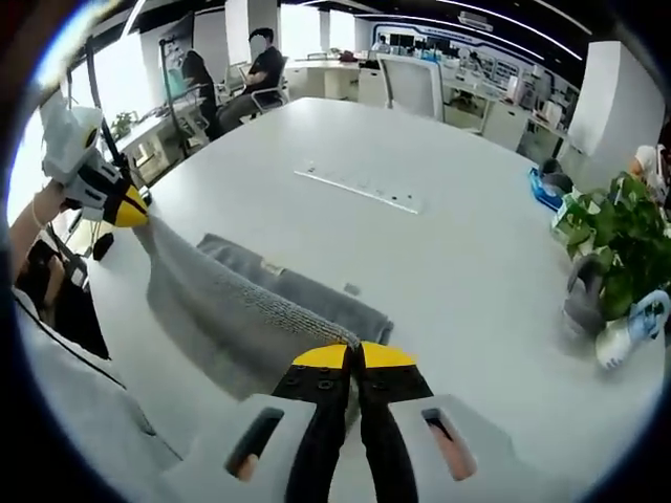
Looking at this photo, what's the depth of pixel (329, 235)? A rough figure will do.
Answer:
357 mm
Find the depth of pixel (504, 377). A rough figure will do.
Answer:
202 mm
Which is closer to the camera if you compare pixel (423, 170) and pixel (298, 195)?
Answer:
pixel (298, 195)
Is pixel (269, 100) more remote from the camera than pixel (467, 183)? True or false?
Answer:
true
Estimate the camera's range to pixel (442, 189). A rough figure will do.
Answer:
444 mm
